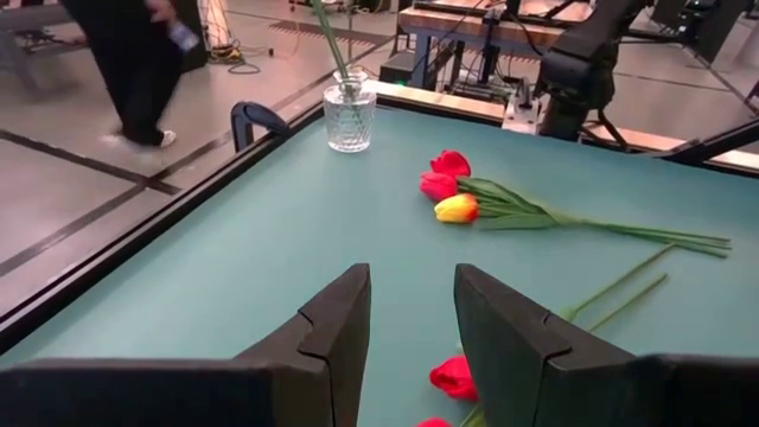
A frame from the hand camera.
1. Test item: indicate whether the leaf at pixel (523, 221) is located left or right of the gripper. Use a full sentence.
To bring the tool in line with the leaf at pixel (523, 221), nudge it right.
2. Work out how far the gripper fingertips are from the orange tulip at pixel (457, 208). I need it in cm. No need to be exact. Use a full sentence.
The orange tulip at pixel (457, 208) is located 31 cm from the end effector's fingertips.
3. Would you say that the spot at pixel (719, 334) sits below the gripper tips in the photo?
Yes.
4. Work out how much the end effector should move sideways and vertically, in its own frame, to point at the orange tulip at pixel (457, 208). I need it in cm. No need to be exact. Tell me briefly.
Move 7 cm to the right and 8 cm down.
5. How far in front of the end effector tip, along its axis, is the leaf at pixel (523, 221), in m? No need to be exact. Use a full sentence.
The remaining forward travel before the fingers are even with the leaf at pixel (523, 221) is 0.29 m.
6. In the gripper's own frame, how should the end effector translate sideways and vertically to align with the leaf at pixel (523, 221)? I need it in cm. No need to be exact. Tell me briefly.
Go 14 cm to the right and 9 cm down.
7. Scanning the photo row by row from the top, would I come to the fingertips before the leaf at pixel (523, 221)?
No.
